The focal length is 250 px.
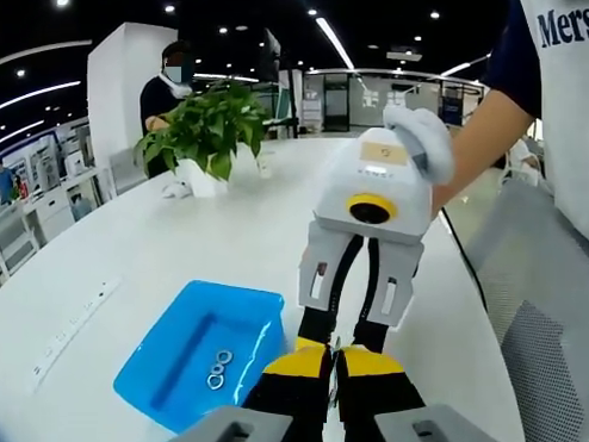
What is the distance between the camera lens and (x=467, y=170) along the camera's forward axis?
228 millimetres

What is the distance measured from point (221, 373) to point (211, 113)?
56.5 centimetres

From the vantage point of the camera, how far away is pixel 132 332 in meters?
0.265

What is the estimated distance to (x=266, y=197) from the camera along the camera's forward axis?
67.9 centimetres

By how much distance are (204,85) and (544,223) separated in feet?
18.751

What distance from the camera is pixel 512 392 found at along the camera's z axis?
0.130 metres

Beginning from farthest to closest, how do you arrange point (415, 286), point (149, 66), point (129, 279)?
point (149, 66), point (129, 279), point (415, 286)

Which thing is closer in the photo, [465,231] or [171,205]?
[171,205]

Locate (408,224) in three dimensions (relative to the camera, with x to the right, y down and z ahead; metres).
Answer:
(0.066, 0.002, 0.137)

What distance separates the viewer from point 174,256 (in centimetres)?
43.6

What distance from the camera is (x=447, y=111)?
4.756 meters

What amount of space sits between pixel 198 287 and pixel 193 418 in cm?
15.1

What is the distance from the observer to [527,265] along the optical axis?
224mm

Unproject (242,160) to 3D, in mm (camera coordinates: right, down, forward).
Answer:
(-260, -299, 1203)

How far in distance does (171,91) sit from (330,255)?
151.8 centimetres

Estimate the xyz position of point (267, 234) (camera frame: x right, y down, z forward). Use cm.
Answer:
(-5.2, 2.5, 48.5)

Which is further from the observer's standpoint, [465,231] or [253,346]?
[465,231]

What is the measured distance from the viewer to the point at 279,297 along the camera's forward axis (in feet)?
0.811

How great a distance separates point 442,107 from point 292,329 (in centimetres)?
635.5

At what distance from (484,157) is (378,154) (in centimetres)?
20.0

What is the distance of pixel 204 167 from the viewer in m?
0.610

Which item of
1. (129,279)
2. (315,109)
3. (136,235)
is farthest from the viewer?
(315,109)

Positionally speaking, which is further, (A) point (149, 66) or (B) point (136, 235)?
(A) point (149, 66)
